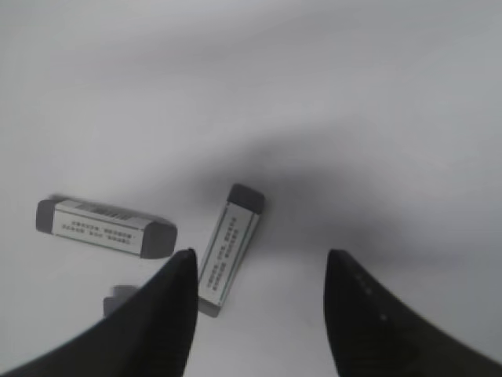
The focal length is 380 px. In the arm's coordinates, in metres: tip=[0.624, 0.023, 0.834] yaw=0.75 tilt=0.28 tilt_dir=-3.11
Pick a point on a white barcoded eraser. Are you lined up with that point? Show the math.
White barcoded eraser: pixel (238, 221)
Spot straight below the gripper: (283, 231)
Offset right in the picture ≈ -0.018 m
Offset up in the picture ≈ 0.006 m
Picture right, in the arm's axes = (cos(yaw), sin(yaw)) = (cos(0.75), sin(0.75)) = (0.732, 0.682)
Picture up, in the arm's axes = (-sin(yaw), cos(yaw)) = (-0.682, 0.732)
Move = offset right × picture right + offset up × picture up = -0.018 × (0.732, 0.682) + 0.006 × (-0.682, 0.732) = (-0.017, -0.008) m
Target = tip + move = (0.624, 0.023) + (-0.017, -0.008) = (0.607, 0.015) m
Length of the move = √((-0.017)² + (-0.008)²) = 0.019 m
Lined up (within 0.02 m)? 0.019 < 0.02, so yes
